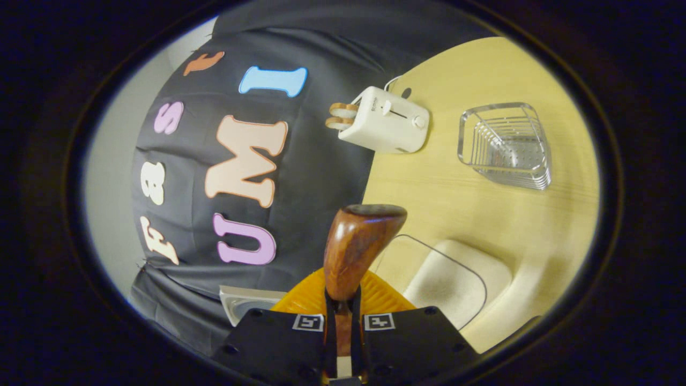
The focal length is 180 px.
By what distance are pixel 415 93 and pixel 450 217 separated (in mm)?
431

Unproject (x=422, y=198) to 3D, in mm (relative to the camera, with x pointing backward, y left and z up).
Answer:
(-334, -166, -2)

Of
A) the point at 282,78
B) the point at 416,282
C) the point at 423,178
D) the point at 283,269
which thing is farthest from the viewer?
the point at 283,269

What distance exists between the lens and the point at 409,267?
0.310 meters

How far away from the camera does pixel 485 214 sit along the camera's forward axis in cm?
18.5

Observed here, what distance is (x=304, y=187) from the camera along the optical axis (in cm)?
64.5

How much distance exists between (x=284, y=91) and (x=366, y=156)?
0.459 m

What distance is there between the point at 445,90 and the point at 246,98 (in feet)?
2.210

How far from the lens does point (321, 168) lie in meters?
0.644

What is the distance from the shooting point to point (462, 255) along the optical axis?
7.10 inches

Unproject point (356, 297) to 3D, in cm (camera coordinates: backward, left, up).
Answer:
(-9.1, -0.8, -7.1)

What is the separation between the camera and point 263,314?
2.43 inches

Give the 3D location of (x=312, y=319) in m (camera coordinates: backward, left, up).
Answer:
(-0.063, 0.015, -0.068)

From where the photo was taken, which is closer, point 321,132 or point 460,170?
point 460,170

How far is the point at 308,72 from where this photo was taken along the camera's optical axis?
50.4cm

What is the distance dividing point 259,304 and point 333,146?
2.102 ft

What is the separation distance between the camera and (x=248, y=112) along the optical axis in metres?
0.512

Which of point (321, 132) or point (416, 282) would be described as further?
point (321, 132)

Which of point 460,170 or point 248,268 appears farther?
point 248,268

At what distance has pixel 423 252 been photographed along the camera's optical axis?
291mm

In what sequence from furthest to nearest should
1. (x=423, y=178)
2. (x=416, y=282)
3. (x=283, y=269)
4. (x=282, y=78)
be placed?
1. (x=283, y=269)
2. (x=282, y=78)
3. (x=423, y=178)
4. (x=416, y=282)

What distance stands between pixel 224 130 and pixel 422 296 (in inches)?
32.14

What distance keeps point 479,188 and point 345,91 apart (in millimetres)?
614
